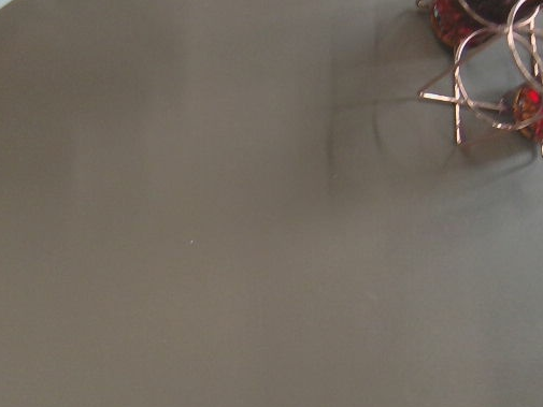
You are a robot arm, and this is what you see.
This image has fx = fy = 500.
<question>At what distance from the camera does the spot at pixel (534, 118) appear?
A. 0.725 meters
B. 1.164 meters
C. 0.451 meters
D. 1.869 meters</question>
<answer>C</answer>
<question>Estimate the distance between the camera and the spot at pixel (20, 171).
A. 0.355 meters
B. 0.180 meters
C. 0.702 meters</question>
<answer>A</answer>
<question>Can you tell how far the spot at pixel (33, 208) is from the camera?
A. 0.880 meters
B. 0.557 meters
C. 0.353 meters</question>
<answer>C</answer>
<question>In the actual world, the spot at pixel (259, 278) is how far from the spot at pixel (20, 171)?
A. 0.026 meters
B. 0.051 meters
C. 0.099 meters
D. 0.195 meters</question>
<answer>D</answer>
<question>the depth at the spot at pixel (260, 62)?
A. 0.432 meters
B. 0.206 meters
C. 0.047 meters
D. 0.098 meters</question>
<answer>A</answer>
<question>What distance is there between the spot at pixel (260, 62) and the spot at pixel (377, 163)?
A. 0.136 meters
B. 0.223 meters</question>
<answer>A</answer>
<question>Camera-wise, the spot at pixel (123, 202) or the spot at pixel (377, 163), which is closer?
A. the spot at pixel (123, 202)
B. the spot at pixel (377, 163)</question>
<answer>A</answer>
<question>Let me know the depth of the spot at pixel (259, 278).
A. 0.581 meters
B. 0.395 meters</question>
<answer>B</answer>
